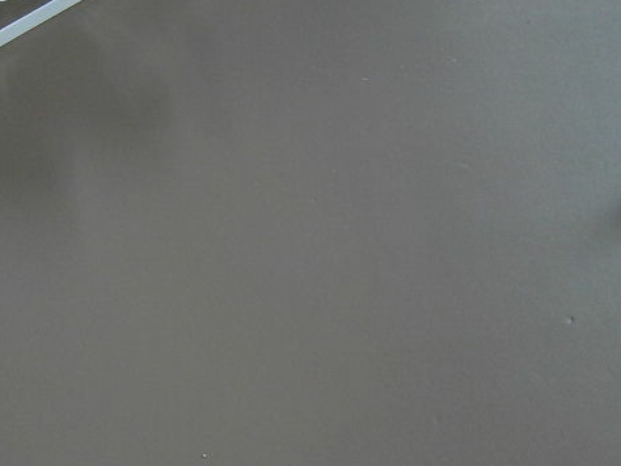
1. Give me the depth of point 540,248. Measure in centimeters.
46.7
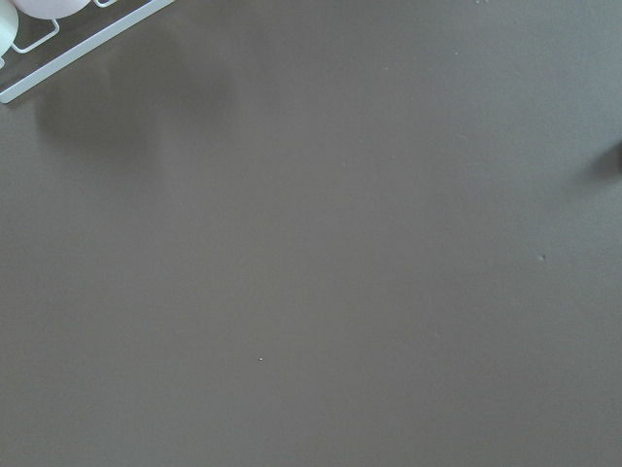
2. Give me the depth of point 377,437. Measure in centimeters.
39.8
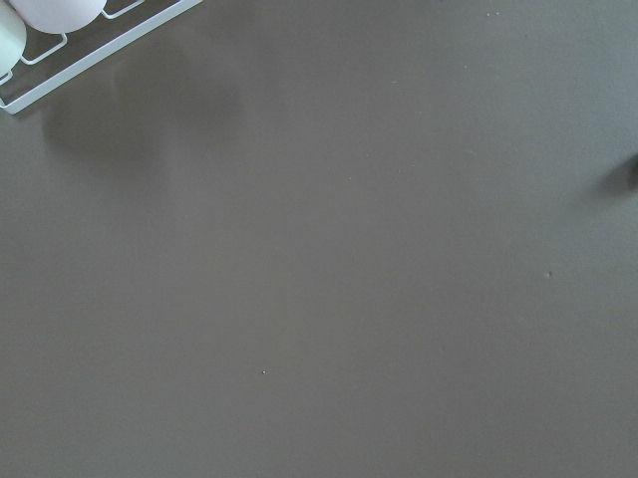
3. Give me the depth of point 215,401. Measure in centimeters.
40.9
